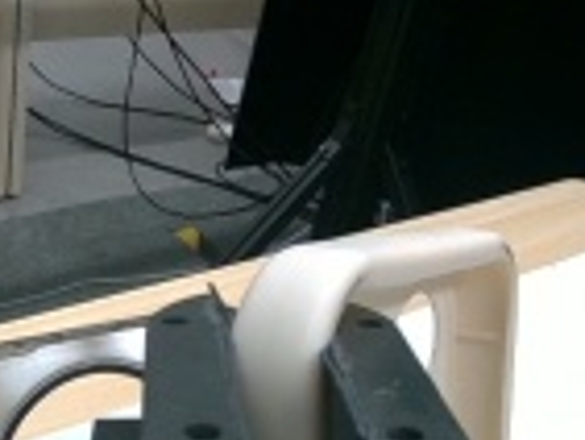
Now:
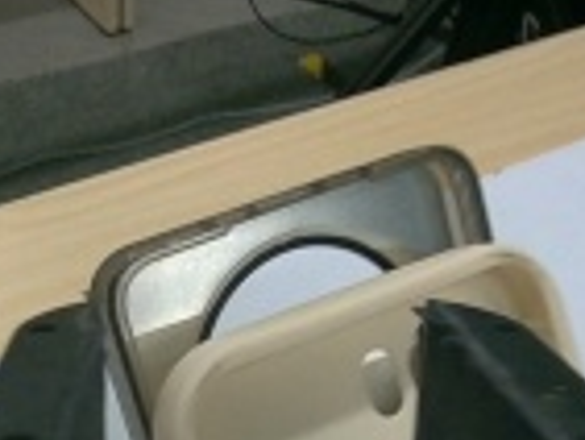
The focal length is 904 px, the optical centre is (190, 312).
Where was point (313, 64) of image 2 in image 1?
[189, 236]
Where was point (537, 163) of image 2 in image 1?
hidden
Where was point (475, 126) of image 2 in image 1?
hidden
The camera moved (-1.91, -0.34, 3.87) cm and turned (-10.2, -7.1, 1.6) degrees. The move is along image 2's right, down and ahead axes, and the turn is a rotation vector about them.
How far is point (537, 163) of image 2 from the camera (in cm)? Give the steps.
Same point in image 1: hidden, so can't triangulate
Estimated depth ≈ 39.7 cm
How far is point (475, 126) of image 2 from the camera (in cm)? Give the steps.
Same point in image 1: hidden, so can't triangulate
Estimated depth ≈ 44.7 cm
